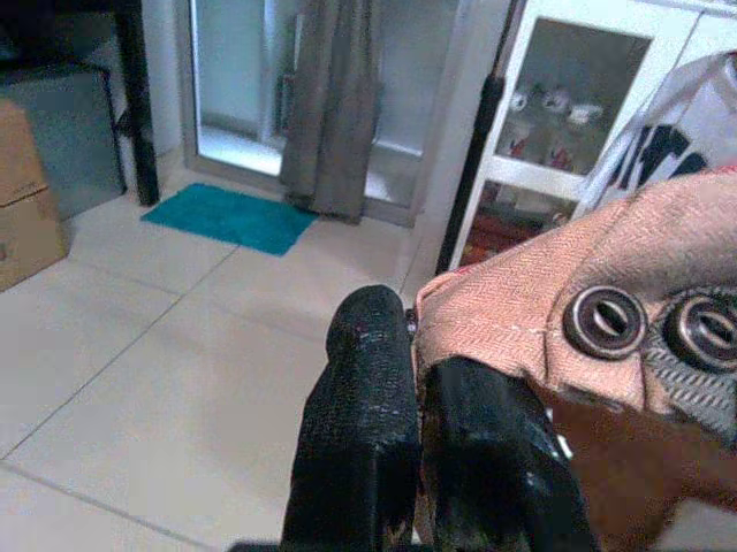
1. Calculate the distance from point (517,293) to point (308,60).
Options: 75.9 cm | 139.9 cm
139.9 cm
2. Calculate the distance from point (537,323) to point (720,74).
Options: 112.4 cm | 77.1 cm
77.1 cm
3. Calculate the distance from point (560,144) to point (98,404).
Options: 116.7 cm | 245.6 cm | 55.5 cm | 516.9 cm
116.7 cm
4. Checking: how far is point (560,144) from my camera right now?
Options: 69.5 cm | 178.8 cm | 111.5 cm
111.5 cm
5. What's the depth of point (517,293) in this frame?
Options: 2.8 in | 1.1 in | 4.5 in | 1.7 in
2.8 in
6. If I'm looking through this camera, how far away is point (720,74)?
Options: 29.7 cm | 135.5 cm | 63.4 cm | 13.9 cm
63.4 cm
